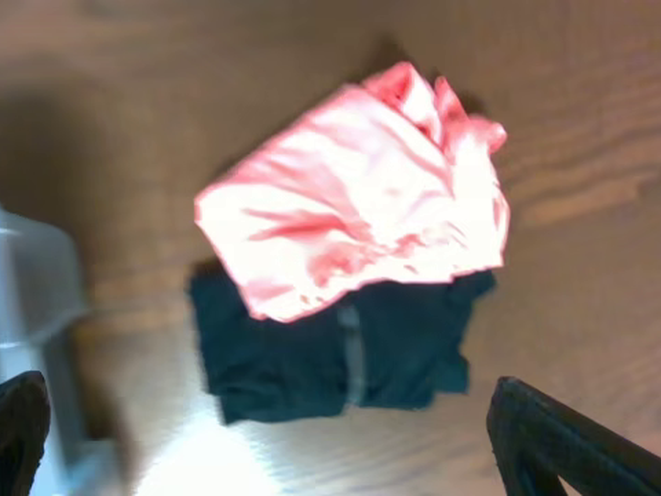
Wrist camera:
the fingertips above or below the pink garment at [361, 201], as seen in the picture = below
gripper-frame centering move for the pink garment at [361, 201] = right 6.1 centimeters / down 2.6 centimeters
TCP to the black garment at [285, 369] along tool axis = 17.8 centimeters
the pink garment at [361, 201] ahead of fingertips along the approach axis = 21.3 centimeters
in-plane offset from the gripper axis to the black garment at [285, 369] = right 1.2 centimeters / down 13.8 centimeters
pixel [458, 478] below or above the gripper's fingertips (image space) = below
